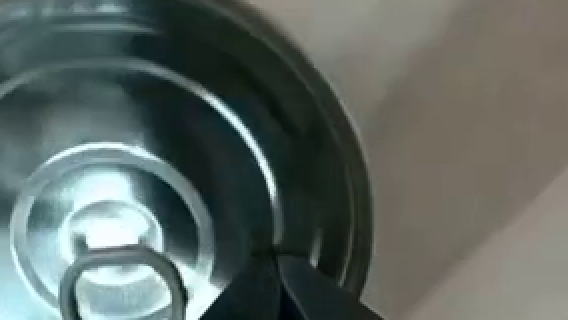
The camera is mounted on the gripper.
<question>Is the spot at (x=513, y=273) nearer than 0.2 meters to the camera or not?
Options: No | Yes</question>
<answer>Yes</answer>
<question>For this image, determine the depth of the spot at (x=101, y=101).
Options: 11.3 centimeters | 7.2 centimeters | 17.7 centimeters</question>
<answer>11.3 centimeters</answer>
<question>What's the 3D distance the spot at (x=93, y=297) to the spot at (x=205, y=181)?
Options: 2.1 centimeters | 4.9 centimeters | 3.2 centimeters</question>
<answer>3.2 centimeters</answer>
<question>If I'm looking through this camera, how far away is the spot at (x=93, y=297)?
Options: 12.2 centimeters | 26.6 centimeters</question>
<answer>12.2 centimeters</answer>
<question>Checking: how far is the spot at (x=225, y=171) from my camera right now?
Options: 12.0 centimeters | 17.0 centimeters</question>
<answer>12.0 centimeters</answer>
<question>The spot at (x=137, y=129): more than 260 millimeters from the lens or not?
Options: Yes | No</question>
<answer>No</answer>
